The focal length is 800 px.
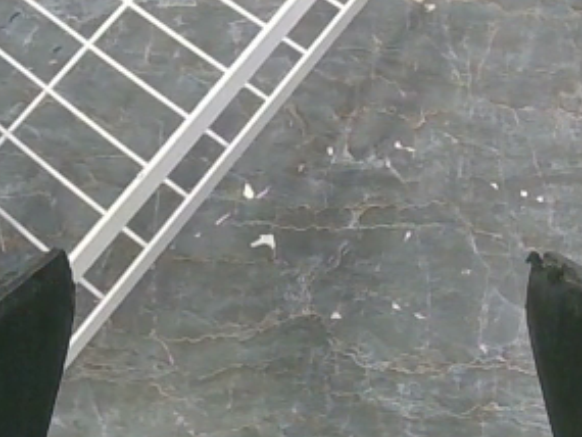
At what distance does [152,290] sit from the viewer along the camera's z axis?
35.9 cm

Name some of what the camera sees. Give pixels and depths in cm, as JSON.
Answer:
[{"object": "bare table", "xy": [470, 207], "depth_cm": 35.7}]

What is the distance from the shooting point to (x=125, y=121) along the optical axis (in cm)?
38.4

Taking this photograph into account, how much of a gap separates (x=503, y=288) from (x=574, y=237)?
4.0 centimetres

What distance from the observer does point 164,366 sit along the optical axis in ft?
1.15

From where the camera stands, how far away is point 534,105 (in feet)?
1.21

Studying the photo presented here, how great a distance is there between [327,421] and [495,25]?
20.2cm

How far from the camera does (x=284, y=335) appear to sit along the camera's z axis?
348mm

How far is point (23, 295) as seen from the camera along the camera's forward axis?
0.412 feet

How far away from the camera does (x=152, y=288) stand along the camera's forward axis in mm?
360

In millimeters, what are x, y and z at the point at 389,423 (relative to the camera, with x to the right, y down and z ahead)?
(41, 85, 334)

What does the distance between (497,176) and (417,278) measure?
0.06 metres

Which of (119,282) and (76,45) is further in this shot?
(76,45)

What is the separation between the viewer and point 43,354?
135 mm

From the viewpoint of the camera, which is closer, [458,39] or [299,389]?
[299,389]

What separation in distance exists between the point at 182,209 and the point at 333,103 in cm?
9.3

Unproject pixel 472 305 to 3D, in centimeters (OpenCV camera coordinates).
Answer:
(7.9, 3.7, 34.5)

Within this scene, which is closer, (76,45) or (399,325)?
(399,325)
